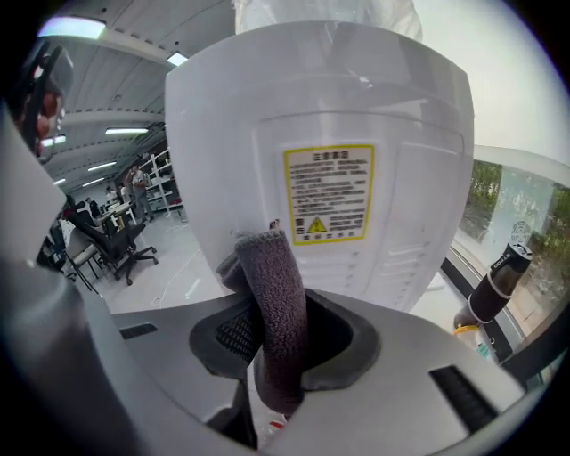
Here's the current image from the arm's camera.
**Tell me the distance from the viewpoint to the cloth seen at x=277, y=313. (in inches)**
2.9

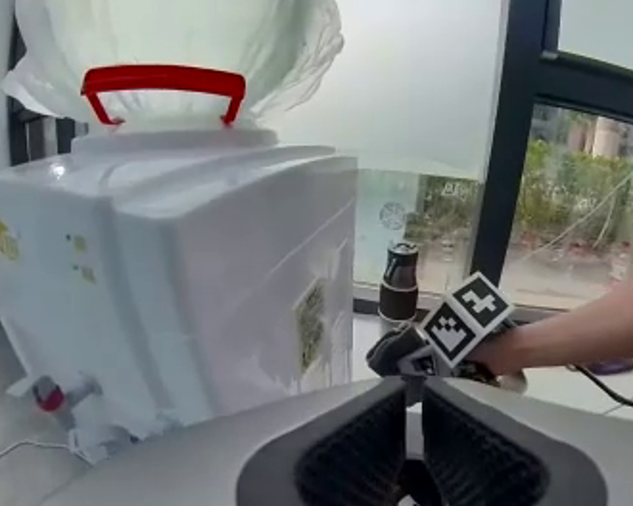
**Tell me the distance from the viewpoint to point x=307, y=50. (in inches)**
9.2

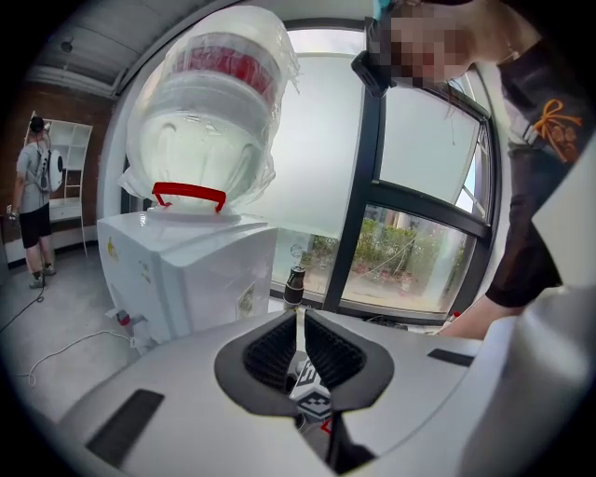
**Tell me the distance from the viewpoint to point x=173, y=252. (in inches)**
3.9

